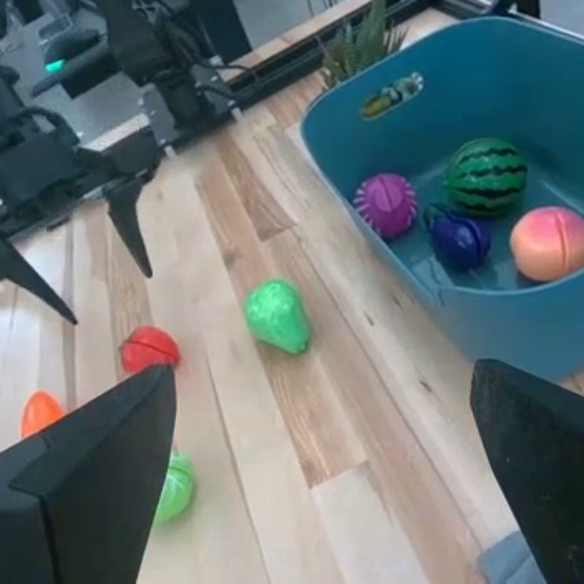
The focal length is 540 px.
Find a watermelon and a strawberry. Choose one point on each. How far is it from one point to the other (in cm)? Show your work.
Watermelon: at (486, 171), depth ≈ 41.6 cm
Strawberry: at (150, 347), depth ≈ 45.6 cm
Gap in the image plane ≈ 30.4 cm
Depth gap = 45.6 - 41.6 = 4.0 cm
Straight-line distance = √(gap in the image plane² + depth gap²) = √(30.4² + 4.0²) = 30.7 cm
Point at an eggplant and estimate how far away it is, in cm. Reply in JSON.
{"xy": [460, 236], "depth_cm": 40.8}
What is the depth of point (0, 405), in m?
0.537
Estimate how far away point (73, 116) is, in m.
1.064
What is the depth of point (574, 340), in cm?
29.7
